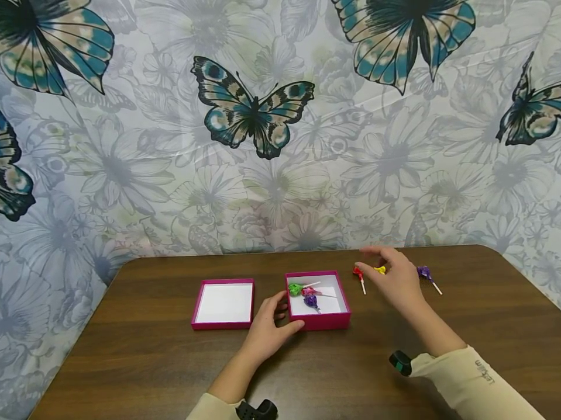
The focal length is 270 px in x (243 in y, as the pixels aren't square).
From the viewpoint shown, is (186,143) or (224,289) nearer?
(186,143)

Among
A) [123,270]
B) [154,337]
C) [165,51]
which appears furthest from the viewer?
[123,270]

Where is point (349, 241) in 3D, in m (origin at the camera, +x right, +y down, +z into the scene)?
(0.188, 0.094, 0.745)

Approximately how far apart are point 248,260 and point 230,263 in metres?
0.048

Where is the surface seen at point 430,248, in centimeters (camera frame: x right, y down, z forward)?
(41.4, 12.0, 76.5)

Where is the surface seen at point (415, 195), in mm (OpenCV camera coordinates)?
(327, -39, 665)

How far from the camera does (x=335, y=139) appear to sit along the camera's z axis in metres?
0.583

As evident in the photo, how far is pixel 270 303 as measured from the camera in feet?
1.759

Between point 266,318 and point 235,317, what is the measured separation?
3.19 inches

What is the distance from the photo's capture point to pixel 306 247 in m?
0.773

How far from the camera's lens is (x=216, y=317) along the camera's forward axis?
1.785ft

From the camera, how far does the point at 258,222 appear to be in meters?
0.713

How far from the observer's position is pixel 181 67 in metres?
0.474

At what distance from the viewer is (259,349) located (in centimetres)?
45.1

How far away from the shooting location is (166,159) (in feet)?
1.775

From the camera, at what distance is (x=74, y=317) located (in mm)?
525

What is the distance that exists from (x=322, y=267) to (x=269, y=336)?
0.882 feet

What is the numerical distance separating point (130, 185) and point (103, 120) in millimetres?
152

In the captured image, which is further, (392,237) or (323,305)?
(392,237)

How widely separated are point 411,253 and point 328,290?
0.982 feet

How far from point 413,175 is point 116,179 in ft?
2.170

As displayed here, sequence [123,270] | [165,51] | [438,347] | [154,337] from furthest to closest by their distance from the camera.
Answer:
1. [123,270]
2. [154,337]
3. [165,51]
4. [438,347]
